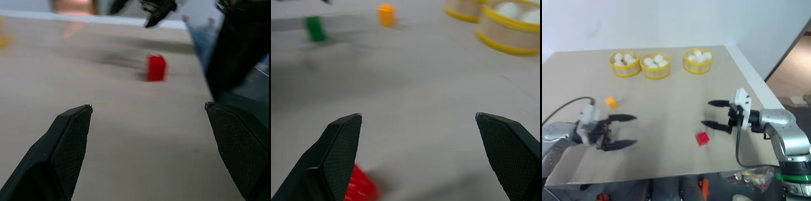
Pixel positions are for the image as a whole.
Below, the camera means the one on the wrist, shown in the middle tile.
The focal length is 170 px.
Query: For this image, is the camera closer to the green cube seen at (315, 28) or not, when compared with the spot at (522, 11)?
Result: Yes
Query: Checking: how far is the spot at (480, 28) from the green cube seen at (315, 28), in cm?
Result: They're about 36.2 centimeters apart.
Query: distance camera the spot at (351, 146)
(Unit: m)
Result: The spot at (351, 146) sits about 0.080 meters away.
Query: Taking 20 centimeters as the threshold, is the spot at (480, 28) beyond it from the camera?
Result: Yes
